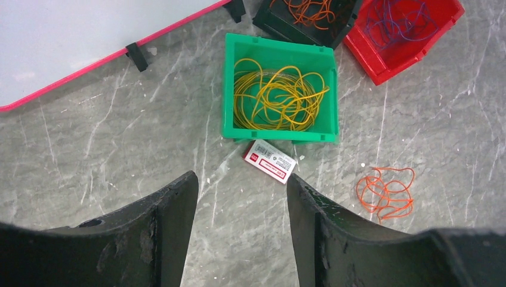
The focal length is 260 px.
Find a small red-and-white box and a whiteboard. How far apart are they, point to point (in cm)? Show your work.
Small red-and-white box: pixel (262, 155), depth ~ 36.0 cm
Whiteboard: pixel (62, 35), depth ~ 27.4 cm
Offset across the image ~ 25.6 cm
Depth offset = 36.0 - 27.4 = 8.6 cm
Total distance = sqrt(offset across the image**2 + depth offset**2) = sqrt(25.6**2 + 8.6**2) = 27.0 cm
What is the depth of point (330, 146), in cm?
41.1
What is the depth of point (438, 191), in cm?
46.9
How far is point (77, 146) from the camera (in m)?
0.311
